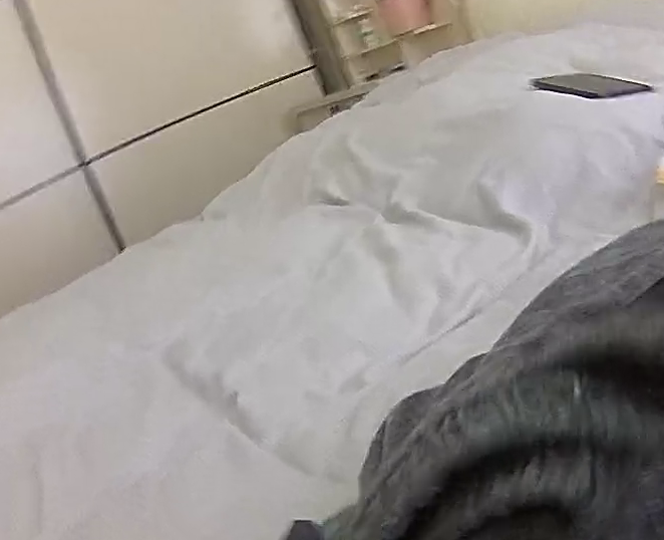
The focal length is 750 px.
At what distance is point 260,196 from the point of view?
48.58 inches

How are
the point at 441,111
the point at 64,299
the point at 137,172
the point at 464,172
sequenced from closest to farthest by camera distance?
the point at 464,172 < the point at 441,111 < the point at 64,299 < the point at 137,172

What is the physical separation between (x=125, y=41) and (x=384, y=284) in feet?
6.289

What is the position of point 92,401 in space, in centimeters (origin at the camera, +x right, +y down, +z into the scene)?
(-21.2, 11.2, 62.9)

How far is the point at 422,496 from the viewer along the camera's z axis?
0.113m

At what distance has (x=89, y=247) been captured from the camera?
2.236m

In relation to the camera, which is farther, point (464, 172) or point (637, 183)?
point (464, 172)

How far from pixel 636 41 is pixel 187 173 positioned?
5.503 feet

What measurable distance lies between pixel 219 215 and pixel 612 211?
2.714 ft

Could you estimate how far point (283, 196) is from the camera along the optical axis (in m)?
1.129

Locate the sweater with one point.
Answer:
(575, 408)

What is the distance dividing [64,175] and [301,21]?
96.7cm

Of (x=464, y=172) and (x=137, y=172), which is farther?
(x=137, y=172)

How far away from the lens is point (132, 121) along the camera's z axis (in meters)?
2.278

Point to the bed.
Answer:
(63, 357)

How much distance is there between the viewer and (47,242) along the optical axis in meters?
2.179

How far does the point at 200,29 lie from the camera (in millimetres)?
2356

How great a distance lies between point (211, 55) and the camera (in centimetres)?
238.0

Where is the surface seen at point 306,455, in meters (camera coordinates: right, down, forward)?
(-0.015, 0.102, 0.407)
